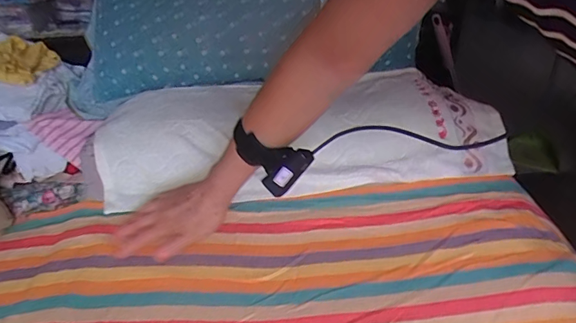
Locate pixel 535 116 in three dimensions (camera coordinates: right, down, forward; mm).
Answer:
(1143, -207, 2016)

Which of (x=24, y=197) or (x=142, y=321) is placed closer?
(x=142, y=321)

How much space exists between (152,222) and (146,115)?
0.23 metres

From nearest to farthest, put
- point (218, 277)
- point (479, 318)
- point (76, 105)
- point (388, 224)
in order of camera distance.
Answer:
point (479, 318)
point (218, 277)
point (388, 224)
point (76, 105)

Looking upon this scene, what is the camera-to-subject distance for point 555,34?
0.30 m

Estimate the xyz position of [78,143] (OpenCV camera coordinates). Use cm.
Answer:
(-39.3, -3.3, 81.9)

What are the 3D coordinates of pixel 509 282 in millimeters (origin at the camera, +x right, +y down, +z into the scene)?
(286, 156, 565)

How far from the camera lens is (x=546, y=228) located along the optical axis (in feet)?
2.11

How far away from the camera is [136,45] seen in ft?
2.78

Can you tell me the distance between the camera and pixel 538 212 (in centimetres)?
68.6

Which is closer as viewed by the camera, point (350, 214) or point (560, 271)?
point (560, 271)

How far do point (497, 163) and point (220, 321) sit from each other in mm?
511

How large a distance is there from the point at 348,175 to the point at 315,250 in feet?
0.49

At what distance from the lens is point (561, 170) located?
1.85 metres

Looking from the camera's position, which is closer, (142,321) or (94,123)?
(142,321)

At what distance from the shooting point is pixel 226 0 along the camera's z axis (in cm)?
85.6

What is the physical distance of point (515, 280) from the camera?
1.859 feet

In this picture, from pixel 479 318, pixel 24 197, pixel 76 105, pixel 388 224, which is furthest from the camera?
pixel 76 105

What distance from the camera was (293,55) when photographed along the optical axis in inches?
19.21

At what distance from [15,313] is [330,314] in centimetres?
39.2

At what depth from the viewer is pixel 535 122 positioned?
201.8cm

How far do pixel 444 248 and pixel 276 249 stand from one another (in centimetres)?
24.1

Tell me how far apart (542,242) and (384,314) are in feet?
0.85
